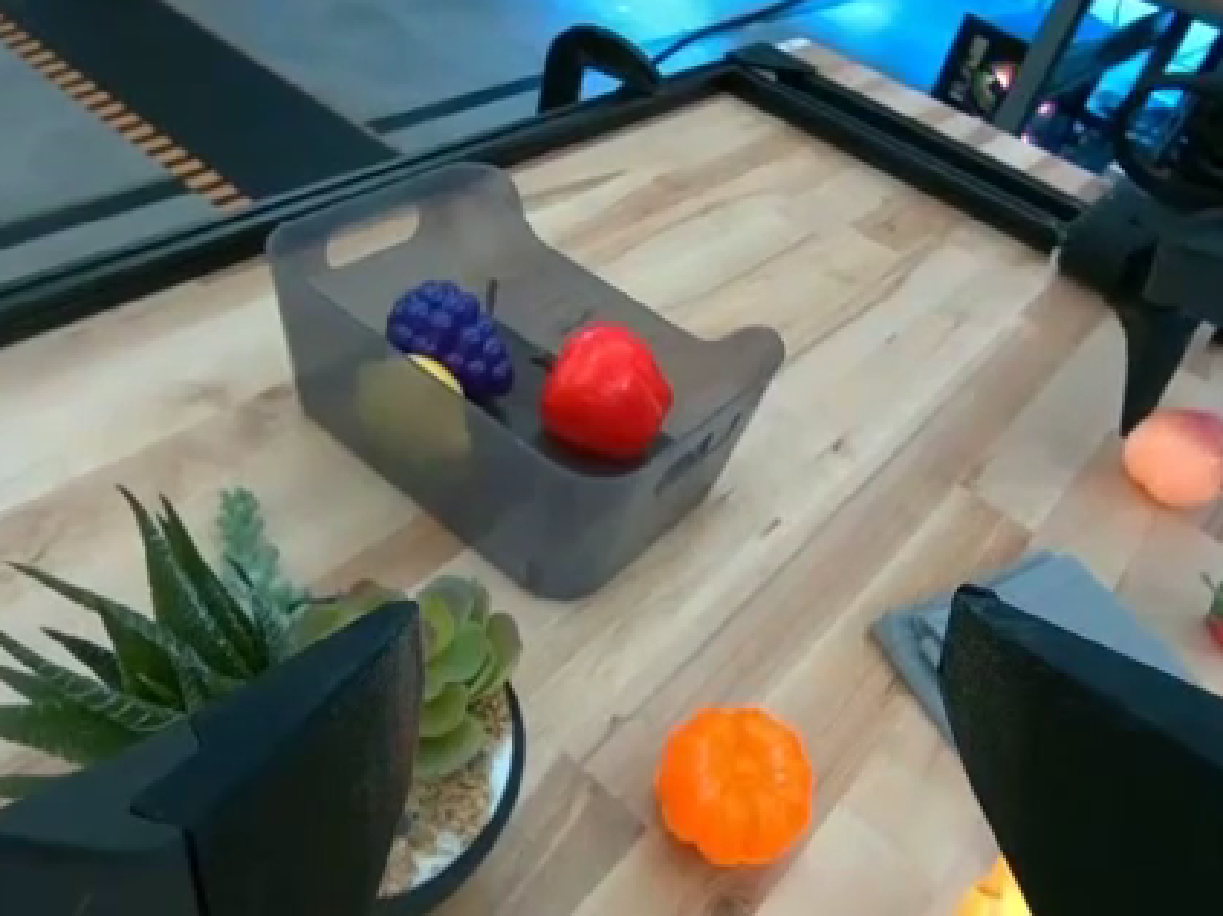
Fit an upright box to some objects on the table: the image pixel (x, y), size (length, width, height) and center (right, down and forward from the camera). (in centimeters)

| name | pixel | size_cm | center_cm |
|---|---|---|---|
| orange pumpkin | [735, 784] | [4.9, 4.3, 4.0] | [3.7, 11.6, 31.2] |

